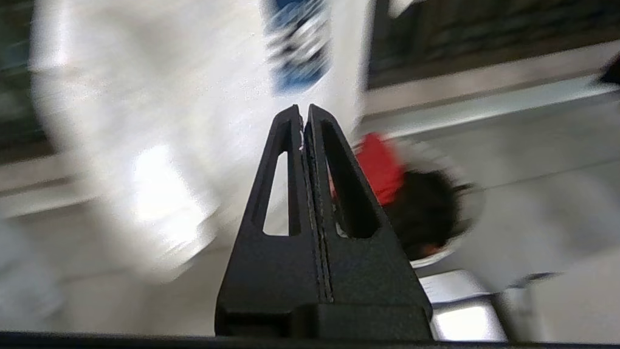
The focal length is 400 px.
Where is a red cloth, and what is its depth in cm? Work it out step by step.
Position in the image: (379, 162)
Edge pixels: (365, 136), (396, 194)
Size in the image = sqrt((396 - 365)^2 + (194 - 136)^2) = 66 px
Real size ≈ 17.9 cm
Distance = focal length * real size / size in the image = 400 * 17.9 / 66 = 108.5 cm
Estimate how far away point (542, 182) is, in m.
1.390
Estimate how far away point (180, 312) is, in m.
1.255
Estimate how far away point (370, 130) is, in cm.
141.3
